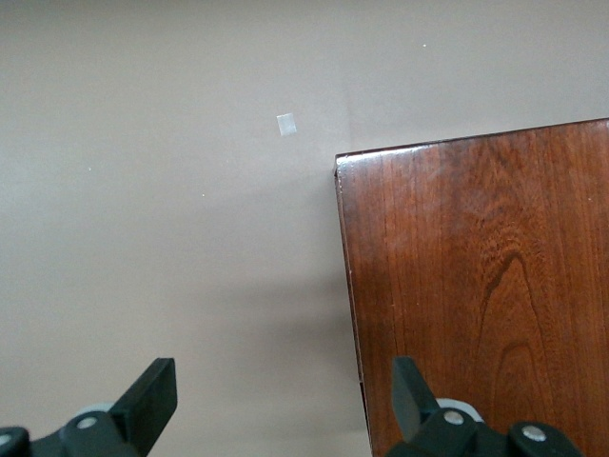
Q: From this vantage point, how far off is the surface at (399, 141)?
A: 54.5 centimetres
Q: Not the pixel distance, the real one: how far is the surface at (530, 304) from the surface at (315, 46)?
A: 43.6 centimetres
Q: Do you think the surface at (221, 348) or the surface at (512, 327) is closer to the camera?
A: The surface at (512, 327)
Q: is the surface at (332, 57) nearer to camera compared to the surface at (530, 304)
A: No
